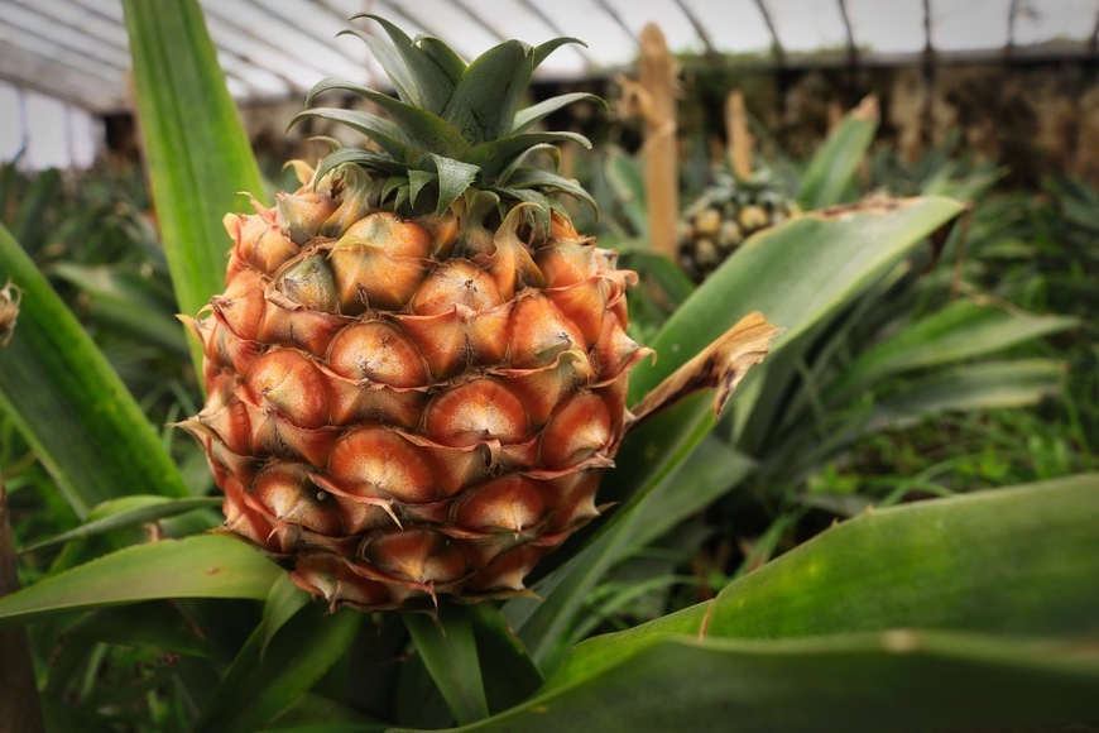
Estimate the distance from the camera to the pineapple near (417, 344). Reply in plain English. -> Depth: 0.333 m.
how far away is the long green leaf near (782, 295) from the pineapple near (417, 344)
Reply in plain English. -> approx 0.193 m
Between the pineapple crown near (452, 124) and the hexagonal scale on pineapple near (382, 466), what's the distance? Reply in plain English. -> Close to 0.125 m.
Which one is closer to the lens, the long green leaf near (782, 295) or the wooden stake near (658, 139), in this image? Reply in plain English. -> Looks like the long green leaf.
I'm trying to figure out how much farther back the pineapple crown near (452, 124) is than the spot at pixel (978, 508). Any idea? Reply in plain English. -> Roughly 0.113 m farther from the camera.
